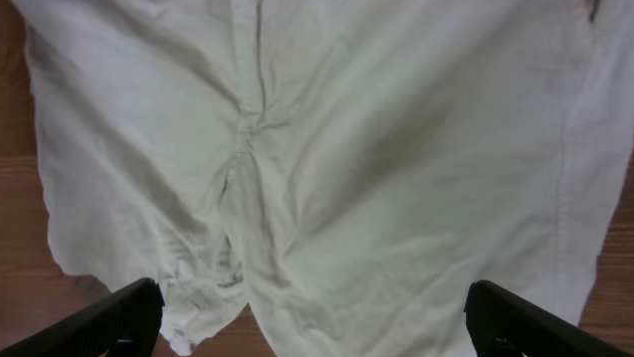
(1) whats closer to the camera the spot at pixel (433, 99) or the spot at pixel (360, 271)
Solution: the spot at pixel (433, 99)
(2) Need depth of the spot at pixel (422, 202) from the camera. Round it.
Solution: 27 centimeters
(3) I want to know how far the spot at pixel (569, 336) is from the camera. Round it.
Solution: 6 centimeters
